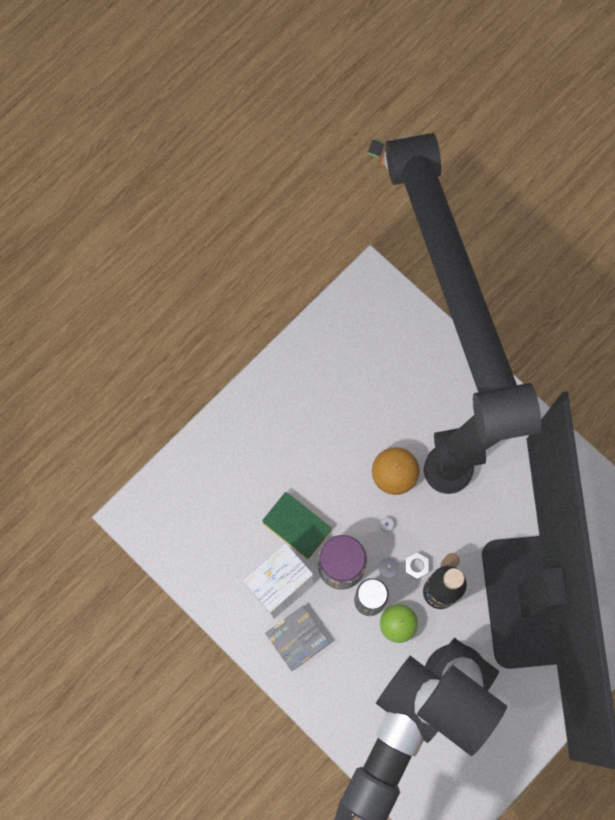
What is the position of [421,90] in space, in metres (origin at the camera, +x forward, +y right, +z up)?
(3.037, 0.279, 0.781)

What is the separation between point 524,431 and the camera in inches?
60.67

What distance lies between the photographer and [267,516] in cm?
214.9

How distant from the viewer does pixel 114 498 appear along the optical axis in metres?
2.188

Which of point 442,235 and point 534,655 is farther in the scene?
point 534,655

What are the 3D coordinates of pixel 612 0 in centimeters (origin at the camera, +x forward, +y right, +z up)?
(308.9, 75.9, 101.7)

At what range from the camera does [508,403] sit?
153.1 centimetres

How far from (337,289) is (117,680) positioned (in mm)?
1037

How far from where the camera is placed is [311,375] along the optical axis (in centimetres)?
223.6

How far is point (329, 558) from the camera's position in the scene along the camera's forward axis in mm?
2032

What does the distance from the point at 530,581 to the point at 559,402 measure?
361 mm

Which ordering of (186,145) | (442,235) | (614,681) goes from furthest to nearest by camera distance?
(186,145) → (614,681) → (442,235)

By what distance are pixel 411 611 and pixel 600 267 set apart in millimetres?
1192

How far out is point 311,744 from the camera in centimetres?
268.1

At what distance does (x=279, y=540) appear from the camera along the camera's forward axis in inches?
85.35

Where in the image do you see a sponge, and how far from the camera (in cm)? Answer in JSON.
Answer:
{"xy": [296, 525], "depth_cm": 214.4}

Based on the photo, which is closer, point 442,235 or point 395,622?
point 442,235

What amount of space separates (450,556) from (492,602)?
4.90 inches

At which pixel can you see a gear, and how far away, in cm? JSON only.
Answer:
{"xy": [393, 565], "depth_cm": 214.6}
